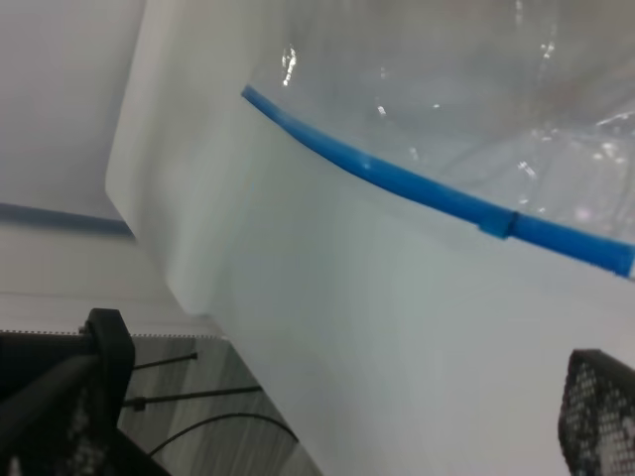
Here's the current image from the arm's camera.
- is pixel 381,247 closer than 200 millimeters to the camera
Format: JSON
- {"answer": false}
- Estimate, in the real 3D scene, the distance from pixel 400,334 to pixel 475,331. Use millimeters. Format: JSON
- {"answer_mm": 54}
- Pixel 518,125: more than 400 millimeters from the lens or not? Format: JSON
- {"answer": false}
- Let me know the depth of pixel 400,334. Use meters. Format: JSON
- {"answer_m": 0.337}
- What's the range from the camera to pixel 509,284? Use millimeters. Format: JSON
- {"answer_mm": 279}
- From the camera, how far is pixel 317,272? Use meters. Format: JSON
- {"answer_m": 0.415}
